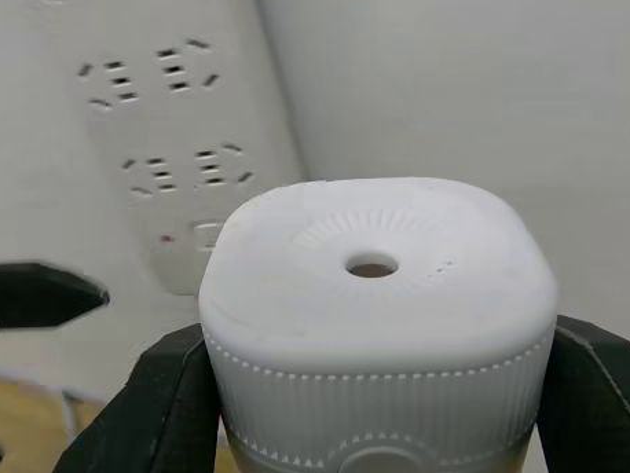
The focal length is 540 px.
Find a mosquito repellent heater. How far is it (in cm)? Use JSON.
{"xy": [378, 310], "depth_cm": 7.6}
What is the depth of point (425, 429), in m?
0.07
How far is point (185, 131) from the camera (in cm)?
22.6
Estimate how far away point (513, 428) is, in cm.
8.0
